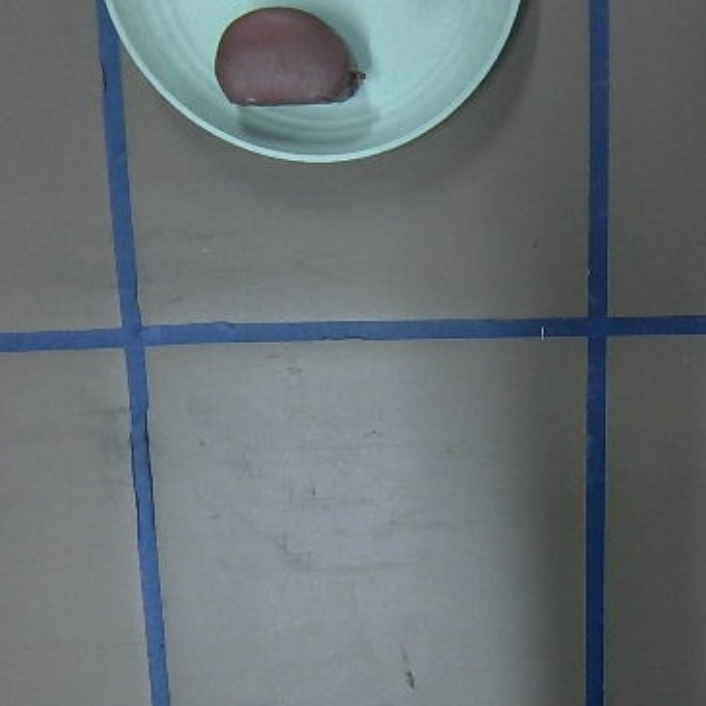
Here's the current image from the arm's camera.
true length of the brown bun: 0.06 m.
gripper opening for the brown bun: 0.04 m.
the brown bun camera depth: 0.40 m.
